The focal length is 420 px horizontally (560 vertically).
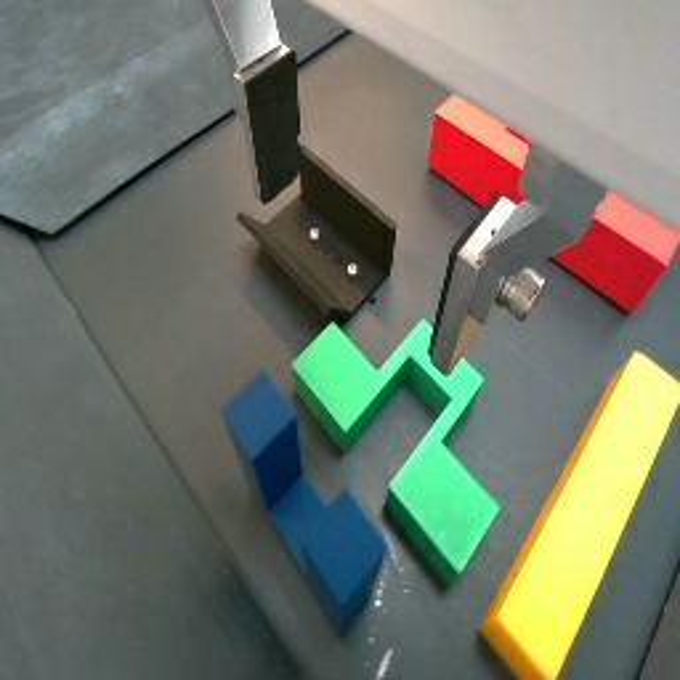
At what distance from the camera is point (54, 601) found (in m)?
0.206

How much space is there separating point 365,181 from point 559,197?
1.267 feet

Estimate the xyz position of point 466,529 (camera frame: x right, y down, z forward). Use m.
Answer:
(0.087, 0.093, 0.269)

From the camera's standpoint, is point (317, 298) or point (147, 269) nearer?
point (317, 298)

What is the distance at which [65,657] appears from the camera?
7.58 inches

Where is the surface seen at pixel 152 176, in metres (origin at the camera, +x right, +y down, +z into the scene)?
(-0.202, -0.137, 0.463)

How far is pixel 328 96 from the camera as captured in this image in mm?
526

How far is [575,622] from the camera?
23.8 centimetres

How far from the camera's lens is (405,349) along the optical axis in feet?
1.076

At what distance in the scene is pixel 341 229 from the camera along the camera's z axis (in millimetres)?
412

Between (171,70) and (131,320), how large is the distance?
0.781 ft

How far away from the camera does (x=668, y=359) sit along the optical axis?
1.171 ft

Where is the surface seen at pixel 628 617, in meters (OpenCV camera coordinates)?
(0.196, 0.138, 0.272)

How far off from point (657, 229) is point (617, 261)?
0.112ft

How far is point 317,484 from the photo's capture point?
0.313 metres

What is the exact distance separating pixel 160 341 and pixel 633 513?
392mm

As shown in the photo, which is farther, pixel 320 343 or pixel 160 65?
pixel 160 65

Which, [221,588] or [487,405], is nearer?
[221,588]

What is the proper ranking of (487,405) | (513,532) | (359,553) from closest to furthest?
(359,553), (513,532), (487,405)

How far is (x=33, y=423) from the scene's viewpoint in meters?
0.268

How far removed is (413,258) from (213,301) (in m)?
0.194

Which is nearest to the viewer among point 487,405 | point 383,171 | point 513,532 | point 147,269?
point 513,532

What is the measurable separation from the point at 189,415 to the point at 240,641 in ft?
0.468
